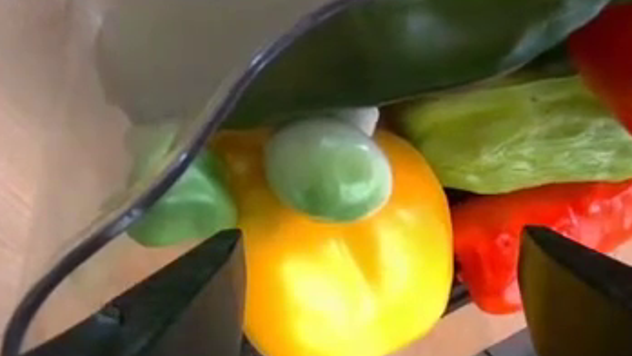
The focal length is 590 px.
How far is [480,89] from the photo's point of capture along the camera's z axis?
0.163 m

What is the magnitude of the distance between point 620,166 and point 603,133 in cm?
1.5

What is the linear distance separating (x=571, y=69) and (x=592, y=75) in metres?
0.023

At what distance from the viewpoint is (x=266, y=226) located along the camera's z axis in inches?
5.61

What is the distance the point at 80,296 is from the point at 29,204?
0.163 feet

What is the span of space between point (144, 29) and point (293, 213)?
0.235 ft

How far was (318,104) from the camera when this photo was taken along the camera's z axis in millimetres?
111

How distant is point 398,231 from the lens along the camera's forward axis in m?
0.155

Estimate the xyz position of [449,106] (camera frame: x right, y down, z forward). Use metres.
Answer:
(0.038, -0.020, 0.166)

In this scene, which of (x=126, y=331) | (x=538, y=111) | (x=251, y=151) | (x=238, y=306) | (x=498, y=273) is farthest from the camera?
(x=498, y=273)

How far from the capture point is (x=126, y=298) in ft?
0.258

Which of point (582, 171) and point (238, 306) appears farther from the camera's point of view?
point (582, 171)

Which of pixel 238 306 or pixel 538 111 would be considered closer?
pixel 238 306

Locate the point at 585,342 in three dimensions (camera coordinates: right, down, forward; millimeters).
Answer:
(38, 23, 84)

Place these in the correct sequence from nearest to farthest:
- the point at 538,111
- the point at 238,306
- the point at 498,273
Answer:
the point at 238,306
the point at 538,111
the point at 498,273

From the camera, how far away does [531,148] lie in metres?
0.168

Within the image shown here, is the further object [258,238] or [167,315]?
[258,238]

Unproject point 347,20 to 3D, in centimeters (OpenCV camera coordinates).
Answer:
(0.5, -2.6, 9.6)

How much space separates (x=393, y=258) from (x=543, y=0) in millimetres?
82

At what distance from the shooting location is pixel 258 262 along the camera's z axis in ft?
0.474

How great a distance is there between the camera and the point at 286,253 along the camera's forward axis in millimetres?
145

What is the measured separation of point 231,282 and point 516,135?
0.341 feet

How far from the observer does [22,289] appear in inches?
8.48
